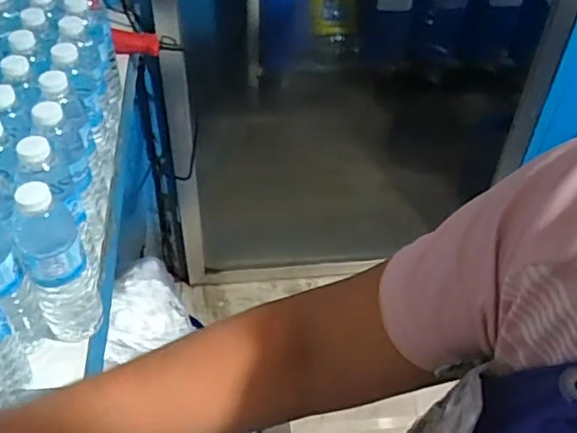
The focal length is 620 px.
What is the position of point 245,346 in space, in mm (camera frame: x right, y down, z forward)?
(-29, 86, 409)

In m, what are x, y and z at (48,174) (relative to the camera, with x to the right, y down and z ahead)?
(-0.257, -0.045, 0.648)

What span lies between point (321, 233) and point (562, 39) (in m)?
0.978

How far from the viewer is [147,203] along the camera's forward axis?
161.9 centimetres

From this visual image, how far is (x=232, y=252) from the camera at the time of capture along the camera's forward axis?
6.660ft

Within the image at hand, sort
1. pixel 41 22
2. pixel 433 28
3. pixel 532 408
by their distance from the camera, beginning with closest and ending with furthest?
pixel 532 408
pixel 41 22
pixel 433 28

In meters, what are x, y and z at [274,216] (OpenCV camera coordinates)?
(-0.049, 0.000, 2.035)

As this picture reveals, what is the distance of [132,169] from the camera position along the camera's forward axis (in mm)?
1530

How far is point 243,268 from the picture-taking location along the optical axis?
1814 millimetres

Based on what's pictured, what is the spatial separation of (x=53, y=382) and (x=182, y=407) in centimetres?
32.2

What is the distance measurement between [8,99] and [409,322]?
1.729 feet

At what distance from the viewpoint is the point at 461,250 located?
0.331 meters

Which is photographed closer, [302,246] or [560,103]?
[560,103]

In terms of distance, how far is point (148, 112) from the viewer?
139.1 centimetres

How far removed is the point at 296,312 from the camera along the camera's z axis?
0.424m

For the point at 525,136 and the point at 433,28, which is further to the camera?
the point at 433,28

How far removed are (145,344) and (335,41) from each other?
1.795 metres

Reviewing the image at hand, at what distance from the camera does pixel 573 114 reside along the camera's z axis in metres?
1.515

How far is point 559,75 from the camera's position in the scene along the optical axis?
1445mm

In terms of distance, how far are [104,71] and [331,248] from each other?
1.337 metres

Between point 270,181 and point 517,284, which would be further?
point 270,181

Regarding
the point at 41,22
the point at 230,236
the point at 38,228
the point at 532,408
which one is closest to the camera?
the point at 532,408

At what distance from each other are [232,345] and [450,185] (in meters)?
1.916
